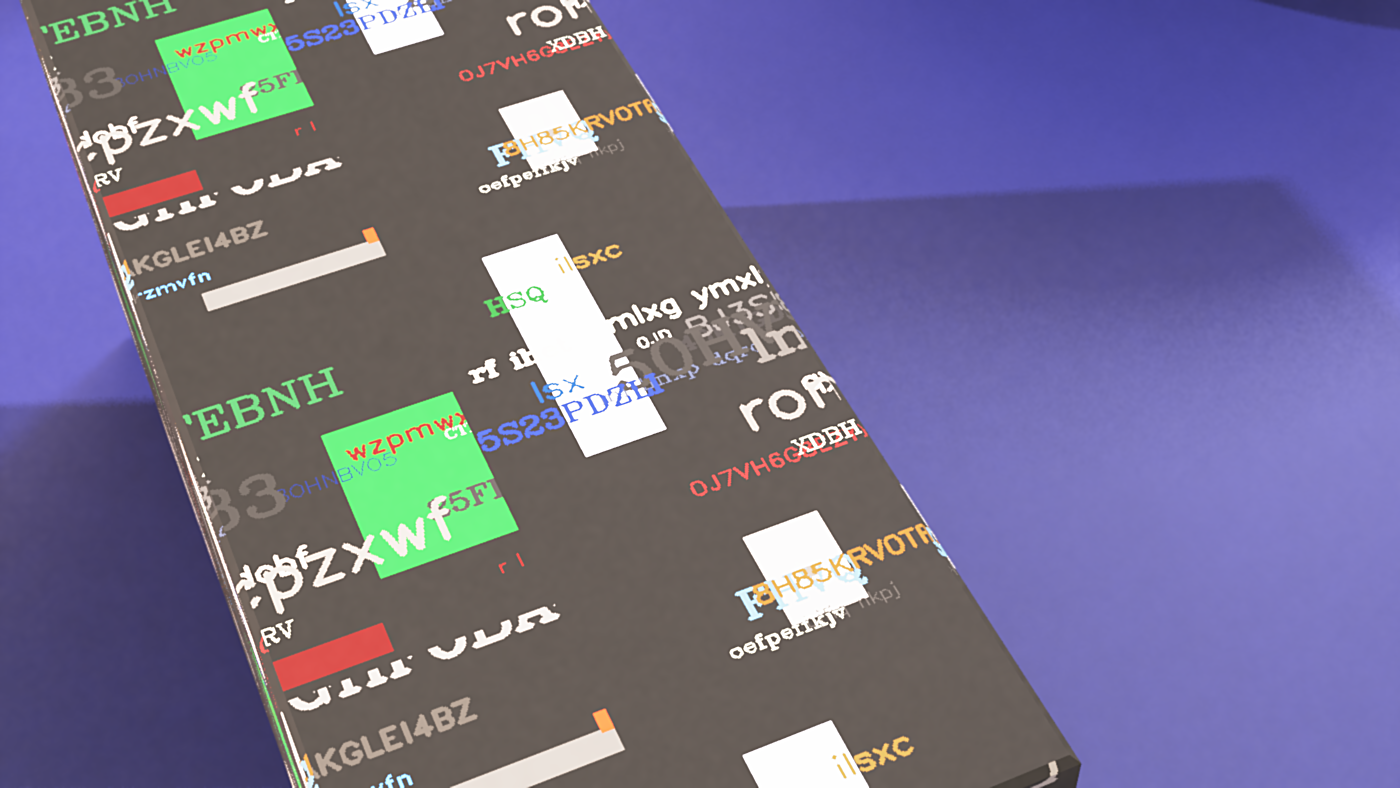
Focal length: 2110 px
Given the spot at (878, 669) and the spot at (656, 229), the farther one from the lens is the spot at (656, 229).
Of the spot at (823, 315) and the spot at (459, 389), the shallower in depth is the spot at (459, 389).
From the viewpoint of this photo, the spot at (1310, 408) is 32.0 cm away.
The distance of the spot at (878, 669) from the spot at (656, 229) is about 5.9 cm.
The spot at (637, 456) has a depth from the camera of 20.3 cm.
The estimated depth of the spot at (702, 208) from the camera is 22.5 cm.
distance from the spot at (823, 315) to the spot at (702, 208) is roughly 11.2 cm
